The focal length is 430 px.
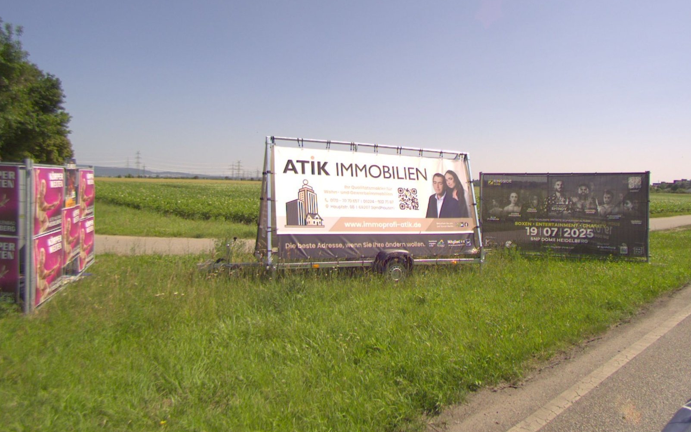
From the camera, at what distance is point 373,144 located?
299 inches

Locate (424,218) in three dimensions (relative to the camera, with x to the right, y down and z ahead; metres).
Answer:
(1.43, 0.04, 7.67)

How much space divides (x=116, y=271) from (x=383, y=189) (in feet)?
15.9

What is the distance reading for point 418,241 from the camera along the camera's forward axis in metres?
7.48

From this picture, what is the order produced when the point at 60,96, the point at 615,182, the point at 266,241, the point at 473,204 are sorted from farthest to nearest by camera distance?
the point at 60,96 > the point at 615,182 > the point at 473,204 > the point at 266,241

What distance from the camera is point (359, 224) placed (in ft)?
23.7

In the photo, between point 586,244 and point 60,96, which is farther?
point 60,96

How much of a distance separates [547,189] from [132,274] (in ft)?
28.4

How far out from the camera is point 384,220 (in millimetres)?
7387

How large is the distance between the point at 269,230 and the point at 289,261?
2.51 feet

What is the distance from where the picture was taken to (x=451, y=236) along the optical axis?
775cm

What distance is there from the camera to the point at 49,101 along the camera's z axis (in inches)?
1672

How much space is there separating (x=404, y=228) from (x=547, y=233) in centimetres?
415

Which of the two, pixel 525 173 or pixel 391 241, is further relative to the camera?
pixel 525 173

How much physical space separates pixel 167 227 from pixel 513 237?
11.8 metres

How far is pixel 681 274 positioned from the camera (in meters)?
7.43

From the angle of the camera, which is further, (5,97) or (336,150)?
(5,97)

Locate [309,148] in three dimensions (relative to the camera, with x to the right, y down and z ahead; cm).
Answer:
(-61, -110, 718)

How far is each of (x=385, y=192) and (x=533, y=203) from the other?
13.8 feet

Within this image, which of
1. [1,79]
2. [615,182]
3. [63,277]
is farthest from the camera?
[1,79]

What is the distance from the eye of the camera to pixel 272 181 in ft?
23.7

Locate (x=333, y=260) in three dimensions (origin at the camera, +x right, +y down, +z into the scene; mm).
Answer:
(-198, 706, 7177)

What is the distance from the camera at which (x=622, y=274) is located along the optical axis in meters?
7.07
